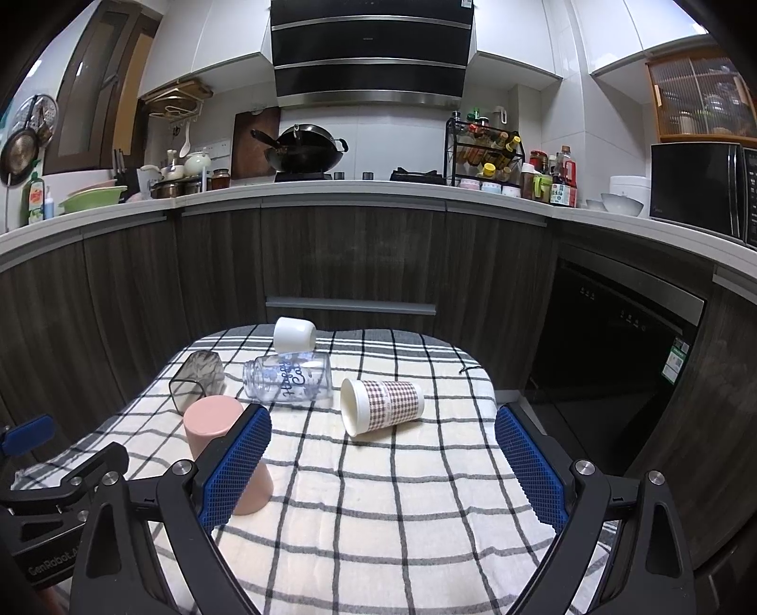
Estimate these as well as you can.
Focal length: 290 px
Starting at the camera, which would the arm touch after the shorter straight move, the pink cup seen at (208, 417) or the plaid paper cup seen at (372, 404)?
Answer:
the pink cup
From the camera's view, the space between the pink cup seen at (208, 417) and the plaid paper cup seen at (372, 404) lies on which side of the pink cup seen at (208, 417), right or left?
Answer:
right
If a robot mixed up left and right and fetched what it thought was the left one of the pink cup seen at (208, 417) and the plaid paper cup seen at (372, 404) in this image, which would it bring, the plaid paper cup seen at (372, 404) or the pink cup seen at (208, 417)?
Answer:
the plaid paper cup
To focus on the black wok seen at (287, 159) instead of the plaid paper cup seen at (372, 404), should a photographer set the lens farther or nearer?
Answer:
farther
